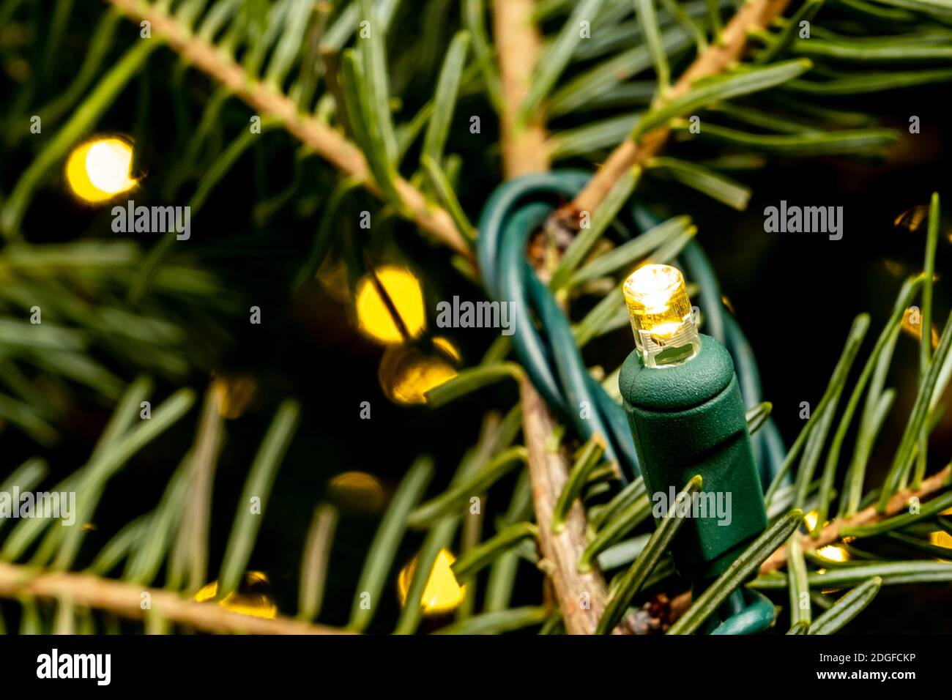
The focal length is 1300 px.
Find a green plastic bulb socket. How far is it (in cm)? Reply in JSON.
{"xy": [693, 446], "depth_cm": 10.1}
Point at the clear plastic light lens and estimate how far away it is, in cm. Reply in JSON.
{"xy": [660, 315], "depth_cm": 10.3}
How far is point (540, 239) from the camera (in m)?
0.142
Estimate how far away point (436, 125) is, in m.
0.139
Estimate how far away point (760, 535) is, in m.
0.105
